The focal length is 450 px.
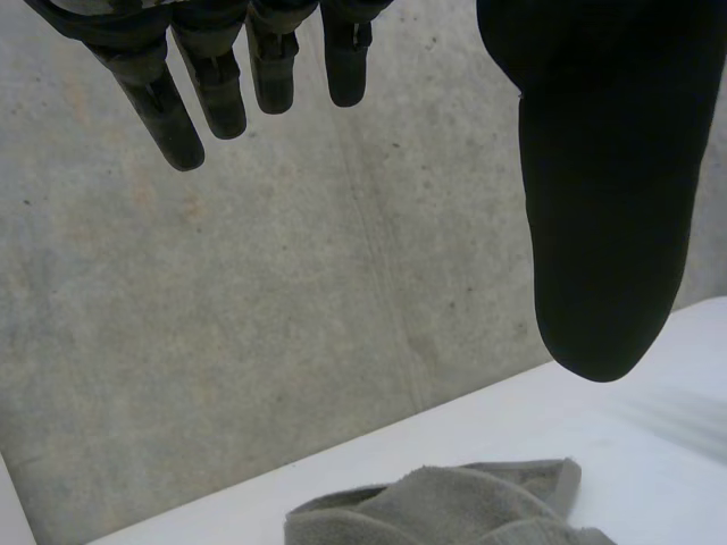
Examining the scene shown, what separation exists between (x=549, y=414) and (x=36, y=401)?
693mm

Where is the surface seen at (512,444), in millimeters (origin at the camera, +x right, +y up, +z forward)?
(185, -211, 555)

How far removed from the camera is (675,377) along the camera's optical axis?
1.978ft

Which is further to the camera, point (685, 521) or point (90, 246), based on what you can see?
point (90, 246)

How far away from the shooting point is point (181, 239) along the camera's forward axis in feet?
2.08

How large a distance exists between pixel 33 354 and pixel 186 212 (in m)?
0.28

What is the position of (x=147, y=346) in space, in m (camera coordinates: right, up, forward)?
(-0.308, -0.100, 0.628)

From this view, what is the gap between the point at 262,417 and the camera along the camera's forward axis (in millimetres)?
670

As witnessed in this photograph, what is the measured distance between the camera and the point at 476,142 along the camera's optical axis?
0.74m

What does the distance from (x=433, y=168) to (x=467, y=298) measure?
0.22m

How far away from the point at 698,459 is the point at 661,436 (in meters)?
0.05

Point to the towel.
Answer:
(453,505)

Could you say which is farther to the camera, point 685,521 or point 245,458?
point 245,458

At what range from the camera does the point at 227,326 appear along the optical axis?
2.141ft

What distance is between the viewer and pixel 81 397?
0.61 metres

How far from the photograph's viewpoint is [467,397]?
0.73 meters

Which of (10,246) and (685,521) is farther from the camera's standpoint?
(10,246)

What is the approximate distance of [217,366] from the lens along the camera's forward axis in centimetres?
65.1
